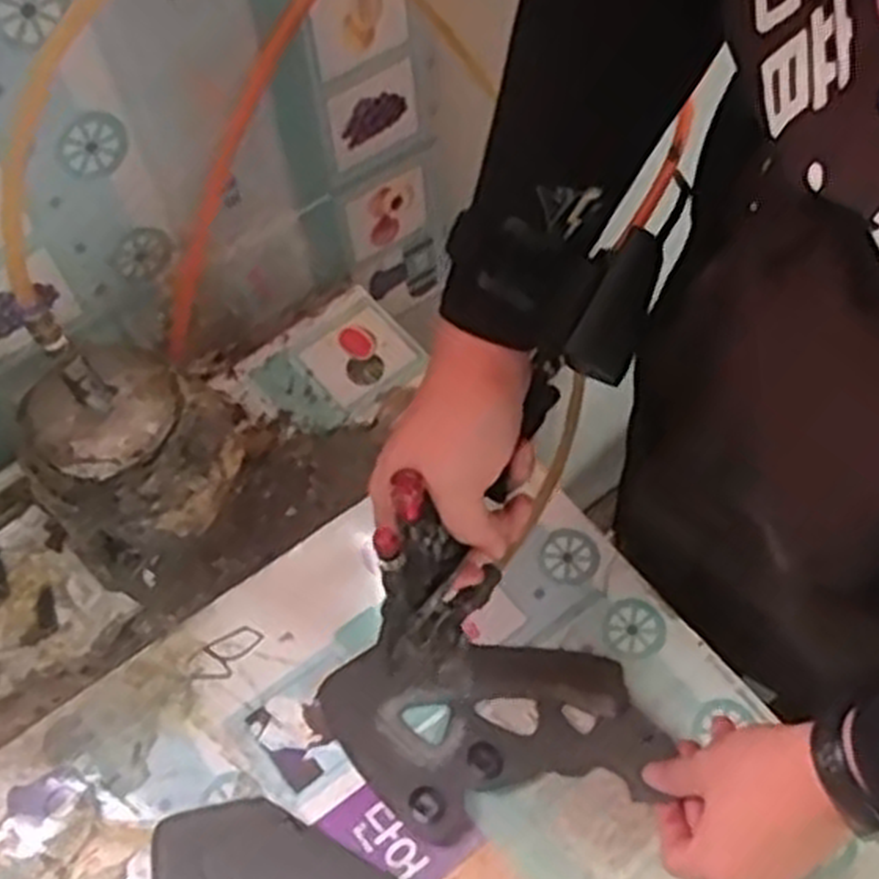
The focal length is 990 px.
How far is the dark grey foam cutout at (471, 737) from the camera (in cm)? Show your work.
Edges: (325, 733), (620, 667)
Physical span ≈ 18.4 cm
Span in pixels = √((620 - 325)² + (733 - 667)²) = 302 px
Depth = focal length × physical span / span in pixels = 990 × 18.4 / 302 = 60.3 cm
